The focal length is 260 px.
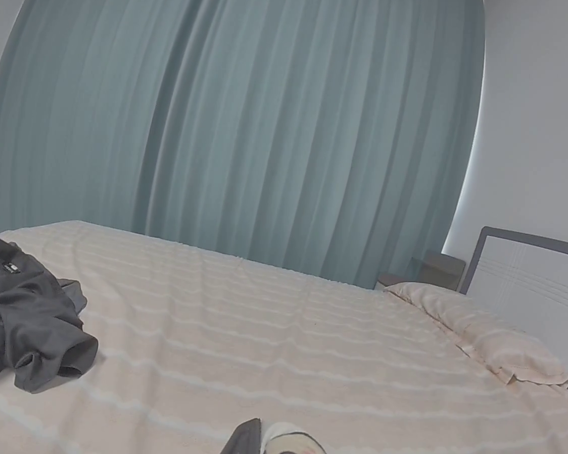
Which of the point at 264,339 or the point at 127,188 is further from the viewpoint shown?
the point at 127,188

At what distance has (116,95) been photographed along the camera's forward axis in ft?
4.337

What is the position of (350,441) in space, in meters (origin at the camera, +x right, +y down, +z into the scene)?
(0.086, 0.247, 0.239)

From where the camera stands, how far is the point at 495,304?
92.4 cm

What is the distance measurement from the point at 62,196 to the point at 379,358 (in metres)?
1.882

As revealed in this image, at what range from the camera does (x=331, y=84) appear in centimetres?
136.8

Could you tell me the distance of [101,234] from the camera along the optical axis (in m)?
0.921

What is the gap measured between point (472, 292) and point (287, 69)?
144.5cm

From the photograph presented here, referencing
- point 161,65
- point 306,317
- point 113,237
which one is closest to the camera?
point 306,317

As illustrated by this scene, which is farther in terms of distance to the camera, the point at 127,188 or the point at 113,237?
the point at 127,188

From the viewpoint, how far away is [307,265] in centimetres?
143.2

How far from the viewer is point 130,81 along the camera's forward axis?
1.317m

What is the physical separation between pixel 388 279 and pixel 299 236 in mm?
588

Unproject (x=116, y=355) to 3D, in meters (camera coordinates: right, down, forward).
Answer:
(-0.226, 0.165, 0.281)

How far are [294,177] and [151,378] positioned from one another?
1235 millimetres

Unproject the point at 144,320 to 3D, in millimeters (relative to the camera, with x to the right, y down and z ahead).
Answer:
(-242, 154, 392)

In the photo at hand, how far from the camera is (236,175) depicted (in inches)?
54.17

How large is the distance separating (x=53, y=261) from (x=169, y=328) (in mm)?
426

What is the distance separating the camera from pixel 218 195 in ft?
4.521

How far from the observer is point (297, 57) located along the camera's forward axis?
1.347m

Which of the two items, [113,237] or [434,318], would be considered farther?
[113,237]

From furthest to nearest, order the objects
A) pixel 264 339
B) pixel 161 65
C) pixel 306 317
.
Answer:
pixel 161 65 → pixel 306 317 → pixel 264 339

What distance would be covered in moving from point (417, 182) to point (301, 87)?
827mm
